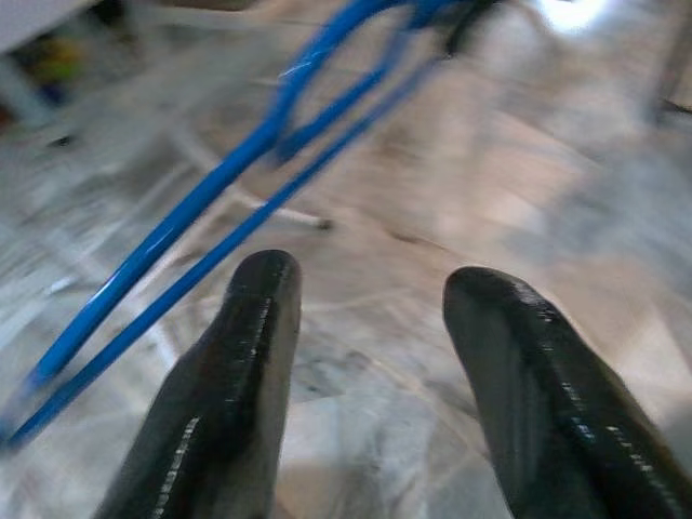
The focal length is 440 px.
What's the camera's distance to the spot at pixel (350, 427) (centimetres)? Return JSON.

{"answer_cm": 81.6}

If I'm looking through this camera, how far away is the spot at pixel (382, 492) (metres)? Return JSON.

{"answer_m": 0.757}

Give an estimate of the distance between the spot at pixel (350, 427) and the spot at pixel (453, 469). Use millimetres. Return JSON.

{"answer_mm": 193}

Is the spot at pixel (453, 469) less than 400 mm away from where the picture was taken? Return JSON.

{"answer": false}

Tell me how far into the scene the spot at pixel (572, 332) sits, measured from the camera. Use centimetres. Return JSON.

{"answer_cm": 7.4}

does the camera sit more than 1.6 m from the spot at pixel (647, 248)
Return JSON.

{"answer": false}

